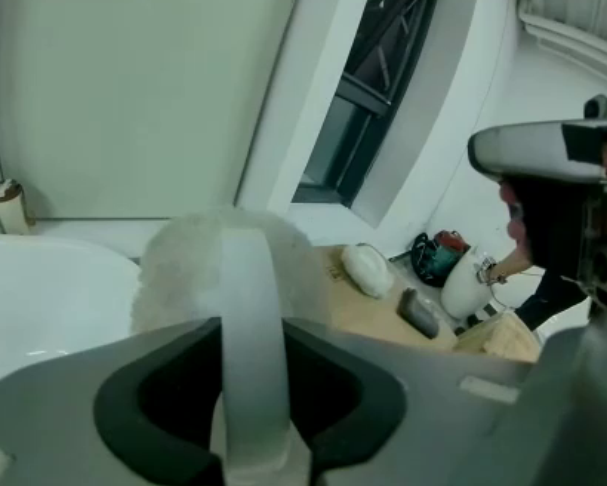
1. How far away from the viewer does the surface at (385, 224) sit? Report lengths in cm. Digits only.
144.0
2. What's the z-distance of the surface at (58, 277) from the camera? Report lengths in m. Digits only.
0.304
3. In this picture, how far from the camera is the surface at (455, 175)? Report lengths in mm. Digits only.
1796
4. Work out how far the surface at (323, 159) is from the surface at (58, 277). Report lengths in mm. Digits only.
1533
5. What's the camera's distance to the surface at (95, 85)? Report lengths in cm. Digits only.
29.9
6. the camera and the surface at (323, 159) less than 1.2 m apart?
Nope
